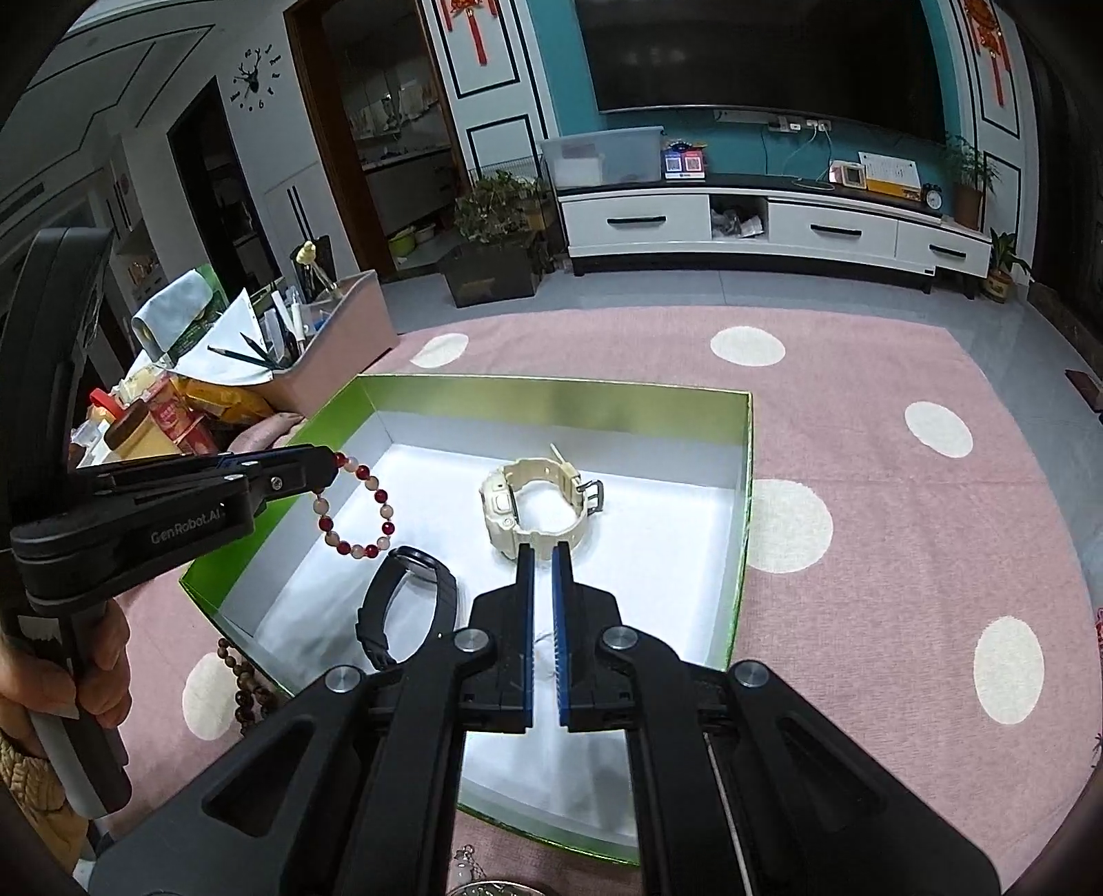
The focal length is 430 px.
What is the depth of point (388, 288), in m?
2.341
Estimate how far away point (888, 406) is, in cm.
25.9
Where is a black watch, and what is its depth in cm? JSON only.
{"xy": [404, 561], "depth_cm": 22.4}
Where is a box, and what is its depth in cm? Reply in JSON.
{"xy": [668, 452], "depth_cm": 23.8}
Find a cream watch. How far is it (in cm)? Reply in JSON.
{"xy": [503, 483], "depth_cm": 22.8}
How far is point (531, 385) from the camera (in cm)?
24.5
